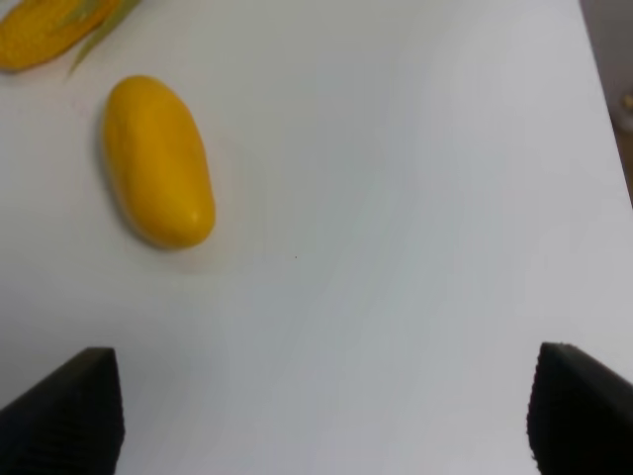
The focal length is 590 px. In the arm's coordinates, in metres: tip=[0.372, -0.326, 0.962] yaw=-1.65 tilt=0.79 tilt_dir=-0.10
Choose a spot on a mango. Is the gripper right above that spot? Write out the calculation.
Mango: pixel (156, 167)
Spot straight below the gripper: (314, 455)
Gap right in the image ≈ -0.086 m
Gap up in the image ≈ 0.147 m
Image right, in the arm's axes = (cos(yaw), sin(yaw)) = (cos(-1.65), sin(-1.65)) = (-0.079, -0.997)
Image up, in the arm's axes = (-sin(yaw), cos(yaw)) = (0.997, -0.079)
Move = gap right · image right + gap up · image up = -0.086 · (-0.079, -0.997) + 0.147 · (0.997, -0.079) = (0.153, 0.074) m
Target = tip + move = (0.372, -0.326) + (0.153, 0.074) = (0.525, -0.252) m
Distance to move = √(0.153² + 0.074²) = 0.170 m
Lined up (within 0.02 m)? 0.170 ≥ 0.02, so no
